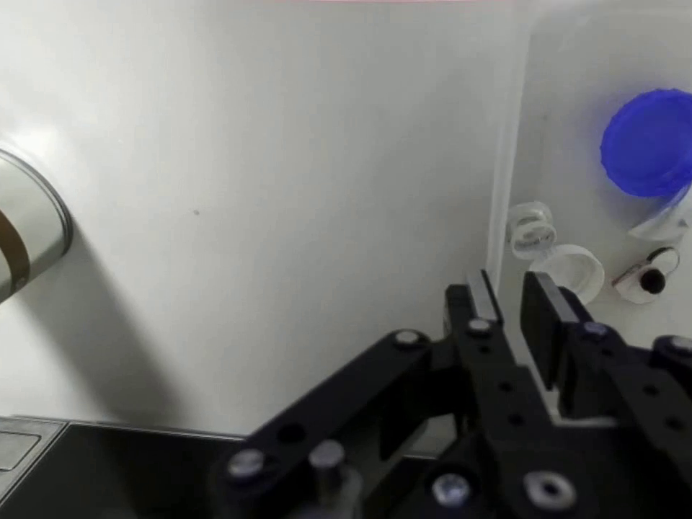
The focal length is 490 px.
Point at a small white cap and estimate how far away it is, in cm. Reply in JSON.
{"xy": [569, 264], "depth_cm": 23.3}
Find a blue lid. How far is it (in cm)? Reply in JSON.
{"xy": [662, 128], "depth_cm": 19.5}
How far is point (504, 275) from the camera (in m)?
0.246
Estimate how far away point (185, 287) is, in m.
0.280
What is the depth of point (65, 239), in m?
0.269
